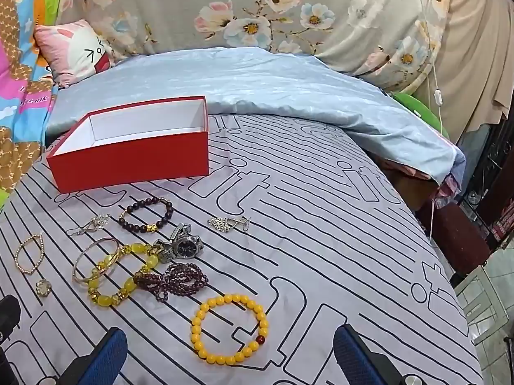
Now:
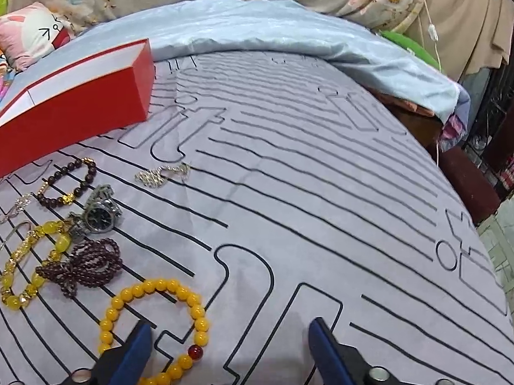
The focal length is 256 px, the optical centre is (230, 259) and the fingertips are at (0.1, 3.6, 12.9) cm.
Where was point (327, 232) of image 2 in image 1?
[339, 274]
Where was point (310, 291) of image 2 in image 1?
[327, 309]
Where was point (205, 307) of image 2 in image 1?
[265, 314]
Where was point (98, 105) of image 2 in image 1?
[174, 156]
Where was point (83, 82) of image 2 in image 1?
[161, 135]
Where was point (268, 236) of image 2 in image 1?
[303, 273]
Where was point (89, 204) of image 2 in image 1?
[176, 237]
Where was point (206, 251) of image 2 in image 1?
[265, 280]
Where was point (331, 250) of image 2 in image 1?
[341, 285]
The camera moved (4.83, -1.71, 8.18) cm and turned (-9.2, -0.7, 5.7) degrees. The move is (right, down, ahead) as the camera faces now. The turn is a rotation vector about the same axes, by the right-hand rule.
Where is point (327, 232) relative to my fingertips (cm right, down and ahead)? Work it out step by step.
In image 1: (339, 274)
Lens distortion: too large to triangulate
Depth by eye ≈ 15.5 cm
Right of the camera ≈ 6.1 cm
Down from the camera ≈ -1.7 cm
Offset = (right, down, depth) - fingertips = (6.1, -1.7, 15.5) - (0.1, 3.6, 12.9) = (6.0, -5.3, 2.6) cm
Would the fingertips close on that exact spot? no
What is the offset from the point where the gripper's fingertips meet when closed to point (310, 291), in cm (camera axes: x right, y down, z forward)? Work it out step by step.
In image 1: (327, 309)
Lens distortion: small
Without the rotation = (327, 309) rotated by (9.2, 0.7, -5.7) degrees = (332, 258)
Disparity in y = 258 - 291 = -33 px
Pixels from centre = 258 - 259 = -1 px
Depth = (focal length · move down - pixels from centre · move ahead) / disparity = (256 · (-1.71) - (-1) · 8.18) / (-33) = (-437.76 - (-8.18)) / (-33) = -429.58 / (-33) = 13.0 cm
Right of the camera ≈ 4.2 cm
Down from the camera ≈ 1.7 cm
Offset = (right, down, depth) - fingertips = (4.2, 1.7, 13.0) - (0.1, 3.6, 12.9) = (4.1, -1.9, 0.1) cm
Would the fingertips close on that exact spot? no
